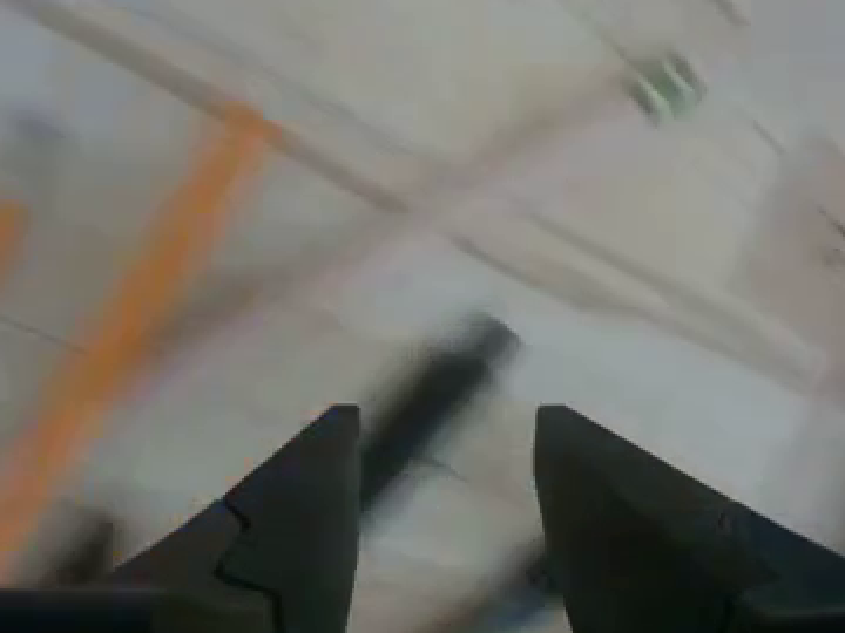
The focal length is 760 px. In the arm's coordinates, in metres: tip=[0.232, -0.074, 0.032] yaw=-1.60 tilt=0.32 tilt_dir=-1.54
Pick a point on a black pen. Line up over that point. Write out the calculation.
Black pen: at (423, 409)
Spot straight below the gripper: (356, 316)
Gap right in the picture: about 0.014 m
Gap up in the picture: about -0.022 m
Picture right, in the arm's axes = (cos(yaw), sin(yaw)) = (cos(-1.60), sin(-1.60)) = (-0.029, -1.000)
Picture up, in the arm's axes = (-sin(yaw), cos(yaw)) = (1.000, -0.029)
Move = gap right * picture right + gap up * picture up = 0.014 * (-0.029, -1.000) + (-0.022) * (1.000, -0.029) = (-0.022, -0.013) m
Target = tip + move = (0.232, -0.074) + (-0.022, -0.013) = (0.210, -0.087) m
Distance to move = sqrt((-0.022)^2 + (-0.013)^2) = 0.026 m
Lined up already (within 0.02 m)? 0.026 >= 0.02, so no
